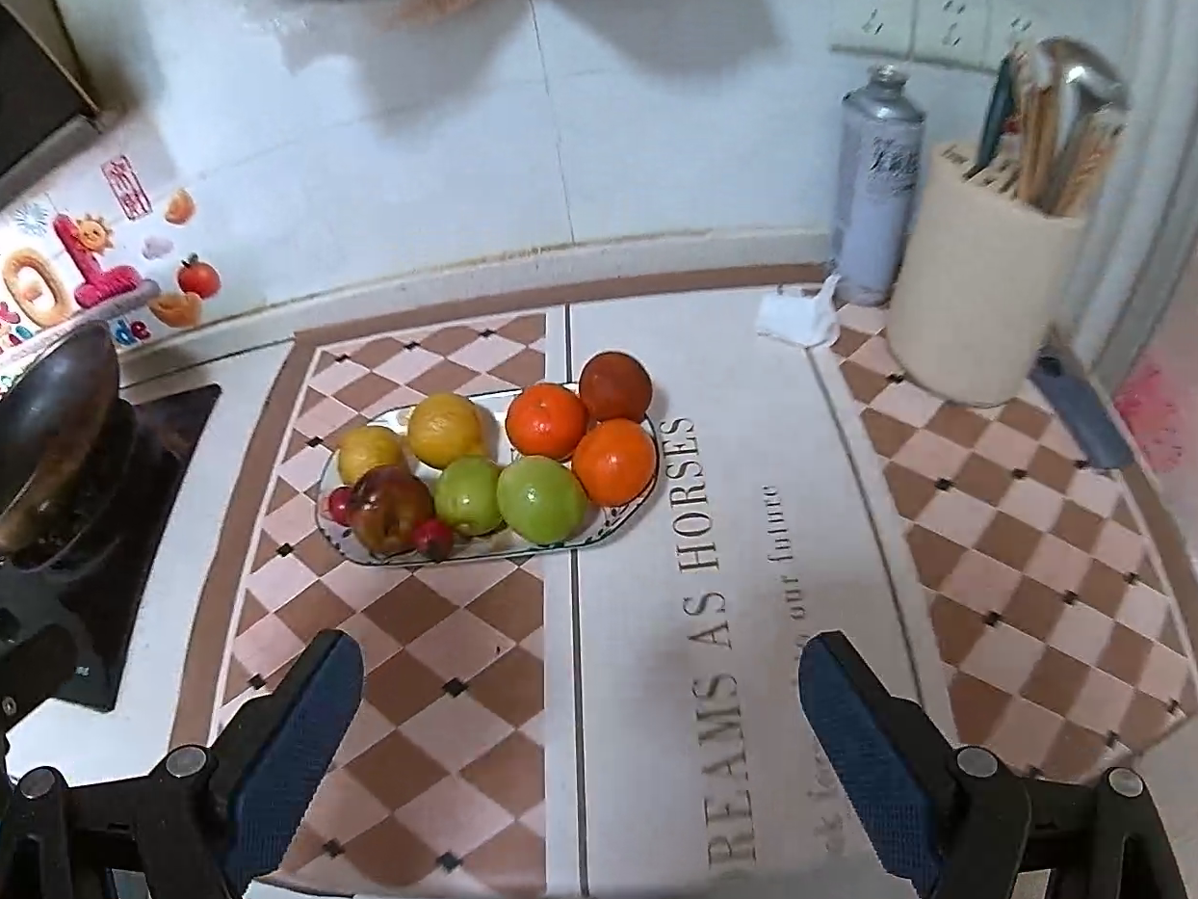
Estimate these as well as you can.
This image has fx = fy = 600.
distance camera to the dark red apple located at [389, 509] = 40.2 cm
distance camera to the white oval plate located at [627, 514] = 41.3 cm
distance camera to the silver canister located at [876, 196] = 45.7 cm
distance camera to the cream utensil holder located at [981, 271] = 36.3 cm
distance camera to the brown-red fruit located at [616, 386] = 42.6 cm
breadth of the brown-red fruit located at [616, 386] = 5.5 cm
